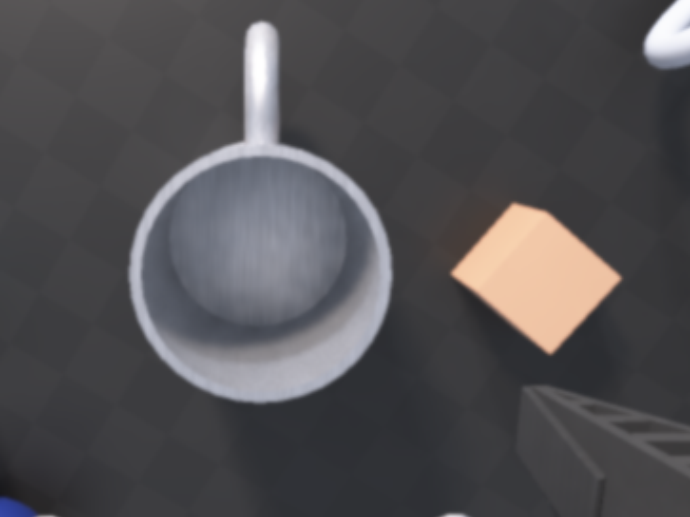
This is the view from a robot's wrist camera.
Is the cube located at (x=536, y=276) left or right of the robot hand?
right
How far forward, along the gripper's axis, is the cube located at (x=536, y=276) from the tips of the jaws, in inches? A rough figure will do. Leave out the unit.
6
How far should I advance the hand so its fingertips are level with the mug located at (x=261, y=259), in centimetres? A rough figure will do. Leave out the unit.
19
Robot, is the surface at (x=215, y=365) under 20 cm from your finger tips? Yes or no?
Yes
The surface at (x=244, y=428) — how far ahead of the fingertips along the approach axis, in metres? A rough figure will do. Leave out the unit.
0.18
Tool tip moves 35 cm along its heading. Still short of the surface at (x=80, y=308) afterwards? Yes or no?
No
